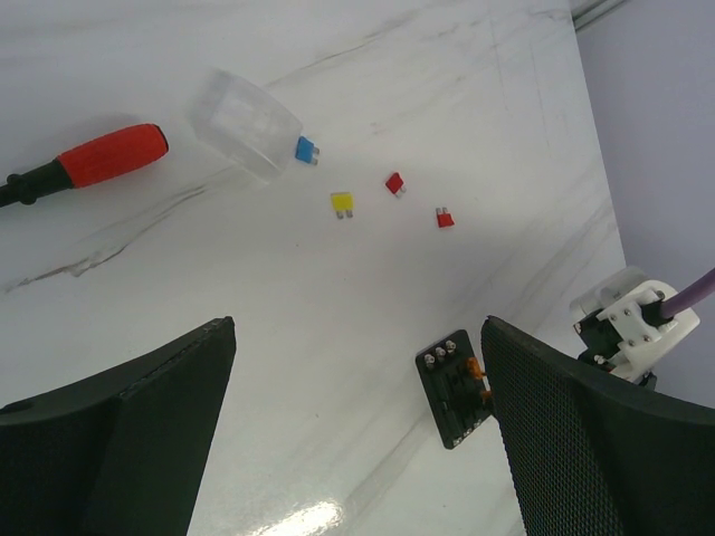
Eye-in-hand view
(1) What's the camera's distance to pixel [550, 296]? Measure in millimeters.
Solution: Approximately 522 mm.
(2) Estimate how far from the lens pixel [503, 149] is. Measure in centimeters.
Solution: Approximately 52.0 cm.
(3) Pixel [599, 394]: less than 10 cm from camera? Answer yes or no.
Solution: Yes.
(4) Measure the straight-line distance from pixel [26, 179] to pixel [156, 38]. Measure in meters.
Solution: Approximately 0.130 m.
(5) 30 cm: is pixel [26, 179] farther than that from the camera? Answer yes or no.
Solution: No.
